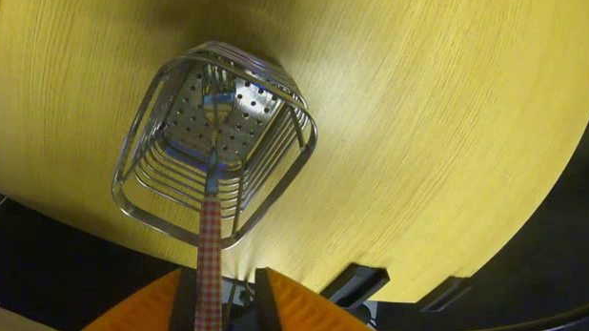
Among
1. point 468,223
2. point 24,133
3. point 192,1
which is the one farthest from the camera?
point 468,223

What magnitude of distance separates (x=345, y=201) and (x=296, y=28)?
171 mm

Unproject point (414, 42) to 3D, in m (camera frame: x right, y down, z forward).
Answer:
(0.093, -0.100, 0.203)

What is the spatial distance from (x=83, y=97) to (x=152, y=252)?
201 mm

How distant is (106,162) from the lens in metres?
0.241

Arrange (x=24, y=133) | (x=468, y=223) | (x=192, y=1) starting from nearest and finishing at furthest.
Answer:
(x=192, y=1) < (x=24, y=133) < (x=468, y=223)

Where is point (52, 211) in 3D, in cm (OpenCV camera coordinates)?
(-26.3, 6.3, 26.8)

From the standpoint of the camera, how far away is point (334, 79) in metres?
0.217

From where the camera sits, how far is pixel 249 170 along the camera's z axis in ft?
0.805

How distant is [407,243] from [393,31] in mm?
240

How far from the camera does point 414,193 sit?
279 mm

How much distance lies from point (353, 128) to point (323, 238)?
0.131 metres

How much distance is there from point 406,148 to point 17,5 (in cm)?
36.5

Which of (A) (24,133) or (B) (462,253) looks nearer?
(A) (24,133)

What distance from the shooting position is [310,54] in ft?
0.676

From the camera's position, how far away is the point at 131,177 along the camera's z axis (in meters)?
0.253

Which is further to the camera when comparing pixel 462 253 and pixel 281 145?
pixel 462 253

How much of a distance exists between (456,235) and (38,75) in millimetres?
463

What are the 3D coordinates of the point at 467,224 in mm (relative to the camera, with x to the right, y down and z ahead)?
(201, 76, 312)

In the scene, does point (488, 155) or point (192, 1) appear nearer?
point (192, 1)

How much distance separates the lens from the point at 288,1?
7.26 inches

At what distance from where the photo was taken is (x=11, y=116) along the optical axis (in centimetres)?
20.4

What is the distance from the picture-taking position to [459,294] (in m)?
0.384
